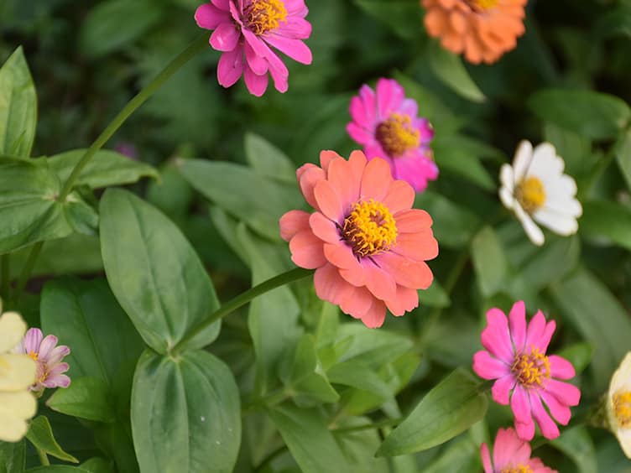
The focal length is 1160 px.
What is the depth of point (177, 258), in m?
0.43
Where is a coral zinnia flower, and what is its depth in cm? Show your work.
Location: (361, 236)
Opposite edges: (320, 153), (401, 314)
Size in pixels = sqrt((401 - 320)^2 + (314 - 153)^2) = 180 px
True size ≈ 5.7 cm
Depth = focal length * true size / size in pixels = 1160 * 5.7 / 180 = 36.7 cm
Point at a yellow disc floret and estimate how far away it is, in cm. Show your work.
Location: (369, 228)
Opposite edges: (360, 257), (378, 202)
Size in pixels = sqrt((378 - 360)^2 + (257 - 202)^2) = 58 px
True size ≈ 1.8 cm
Depth = focal length * true size / size in pixels = 1160 * 1.8 / 58 = 36.0 cm
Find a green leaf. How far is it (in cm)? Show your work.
Location: (154, 272)
Opposite edges: (109, 189), (196, 346)
Size in pixels = sqrt((196 - 109)^2 + (346 - 189)^2) = 179 px
True size ≈ 6.6 cm
Depth = focal length * true size / size in pixels = 1160 * 6.6 / 179 = 42.8 cm
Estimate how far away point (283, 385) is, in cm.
43.6
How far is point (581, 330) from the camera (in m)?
0.56
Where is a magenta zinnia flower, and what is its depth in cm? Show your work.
Location: (525, 370)
Opposite edges: (497, 309), (555, 437)
Size in pixels = sqrt((555 - 497)^2 + (437 - 309)^2) = 141 px
True size ≈ 4.8 cm
Depth = focal length * true size / size in pixels = 1160 * 4.8 / 141 = 39.5 cm
